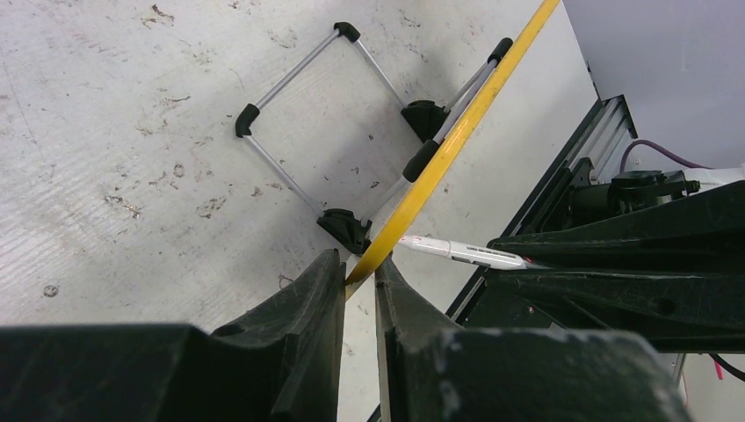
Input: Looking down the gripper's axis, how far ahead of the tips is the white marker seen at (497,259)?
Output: Approx. 3.0 cm
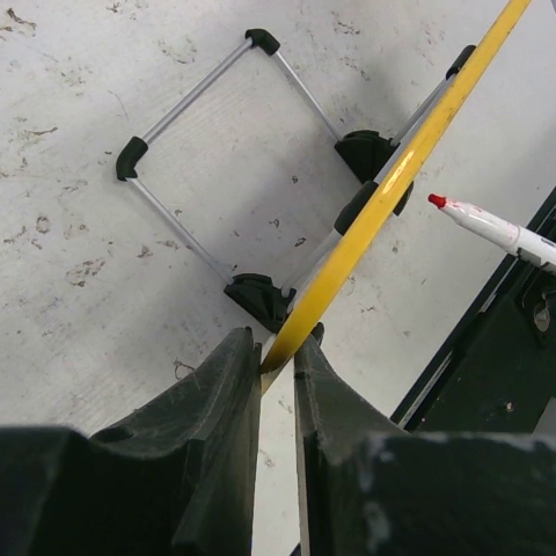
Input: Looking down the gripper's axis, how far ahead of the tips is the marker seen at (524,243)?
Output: Approx. 3.7 cm
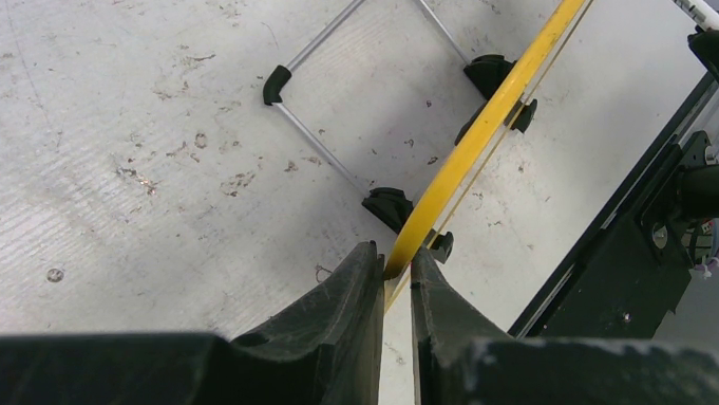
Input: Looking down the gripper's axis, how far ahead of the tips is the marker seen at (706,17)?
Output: Approx. 16.8 cm
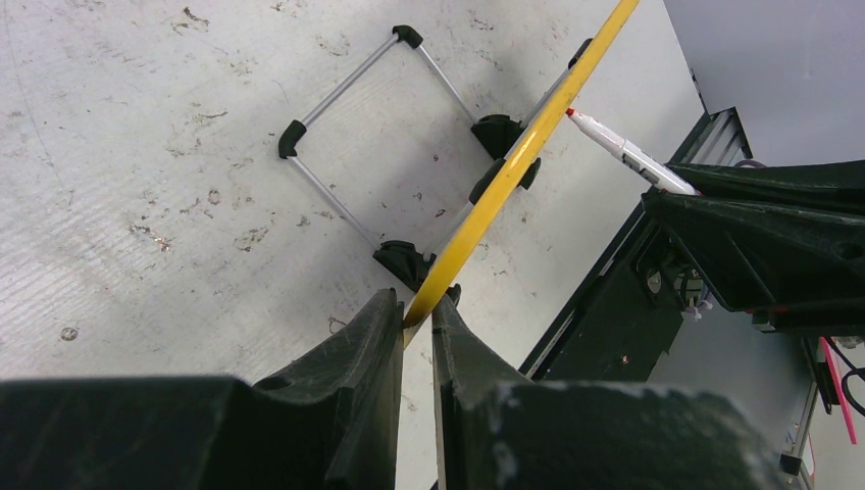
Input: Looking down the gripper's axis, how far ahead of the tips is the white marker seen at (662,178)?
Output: Approx. 8.2 cm
